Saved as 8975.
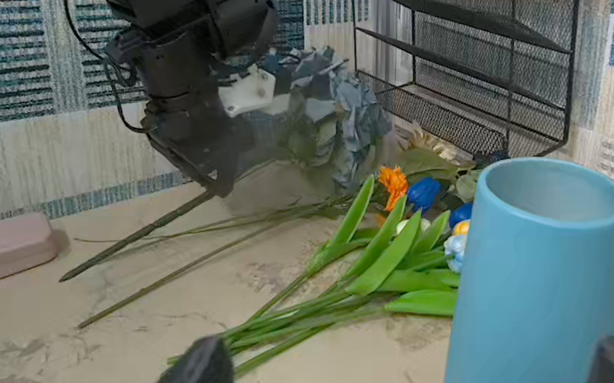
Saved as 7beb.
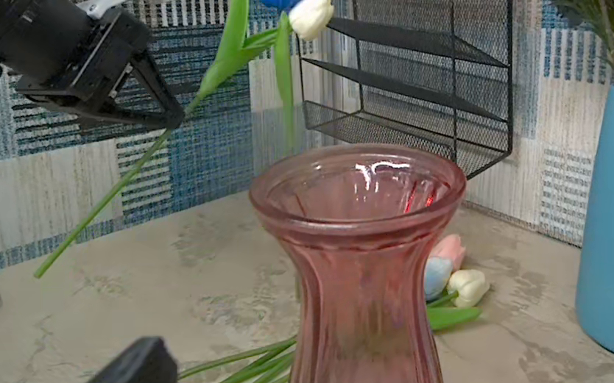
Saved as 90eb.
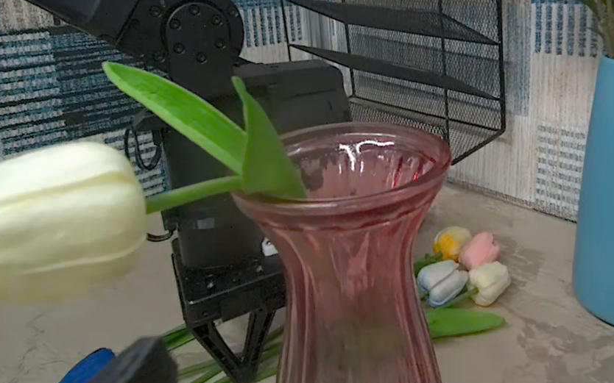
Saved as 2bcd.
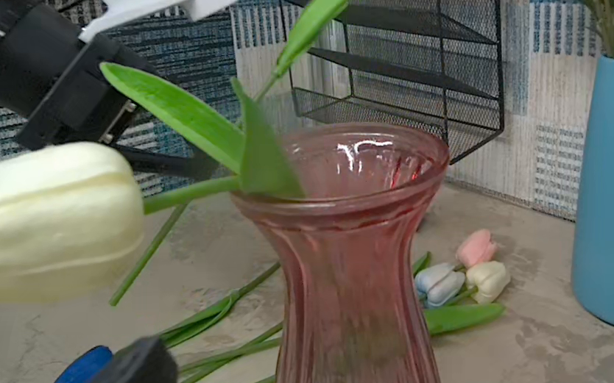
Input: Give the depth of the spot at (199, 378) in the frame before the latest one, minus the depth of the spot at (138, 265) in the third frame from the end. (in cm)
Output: -20.5
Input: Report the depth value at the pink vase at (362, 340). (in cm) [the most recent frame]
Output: 21.9
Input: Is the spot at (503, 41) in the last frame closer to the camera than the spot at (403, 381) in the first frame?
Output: No.
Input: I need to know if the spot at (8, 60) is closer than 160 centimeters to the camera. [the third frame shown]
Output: Yes.
